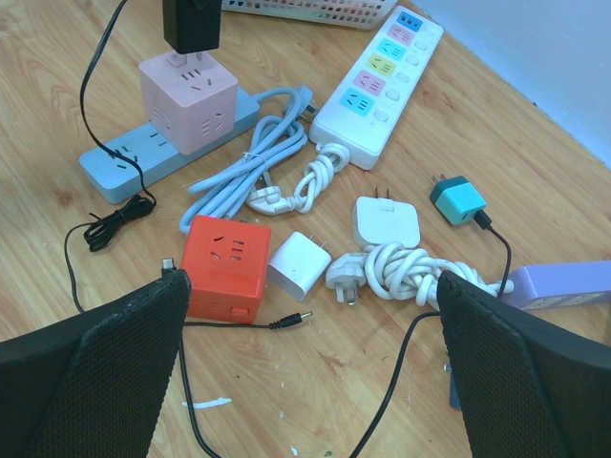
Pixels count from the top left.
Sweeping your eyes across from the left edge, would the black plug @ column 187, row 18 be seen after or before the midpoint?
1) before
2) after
1)
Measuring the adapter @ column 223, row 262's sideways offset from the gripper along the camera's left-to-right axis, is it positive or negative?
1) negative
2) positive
1)
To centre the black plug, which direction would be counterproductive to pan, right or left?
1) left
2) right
2)
